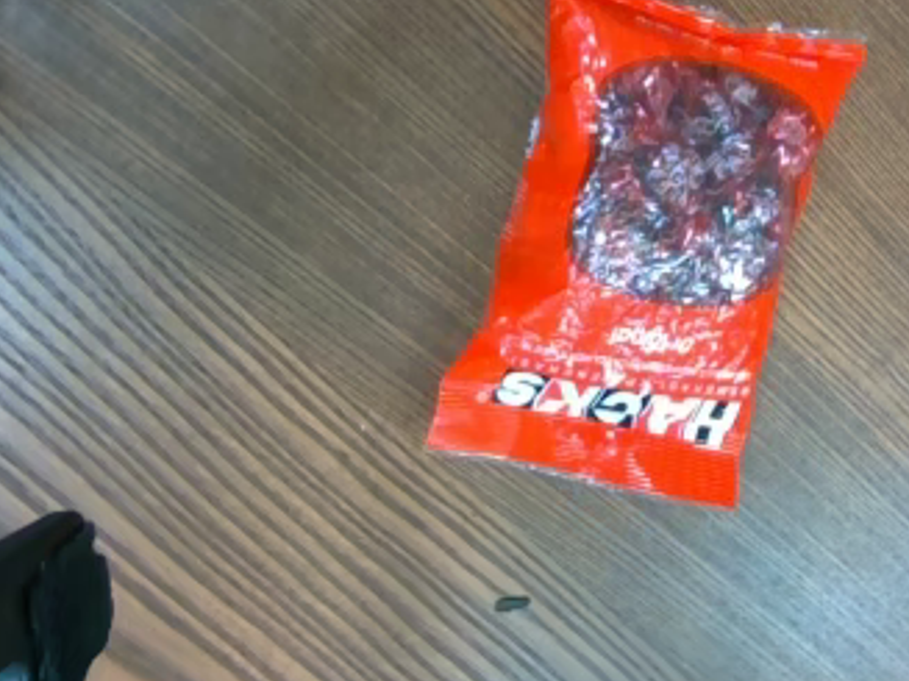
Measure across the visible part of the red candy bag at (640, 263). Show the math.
Actual size ≈ 15.9 cm
Endpoints: (584, 476), (707, 14)
Apparent size = √((707 - 584)² + (476 - 14)²) = 478 px
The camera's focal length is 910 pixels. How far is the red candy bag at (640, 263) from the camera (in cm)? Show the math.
Depth = focal length · actual size / apparent size = 910 · 15.9 / 478 = 30.3 cm
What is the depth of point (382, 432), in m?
0.313
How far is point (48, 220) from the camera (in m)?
0.280
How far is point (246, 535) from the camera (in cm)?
31.1
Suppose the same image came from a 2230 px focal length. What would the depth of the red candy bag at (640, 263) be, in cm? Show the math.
Depth = focal length · actual size / apparent size = 2230 · 15.9 / 478 = 74.2 cm
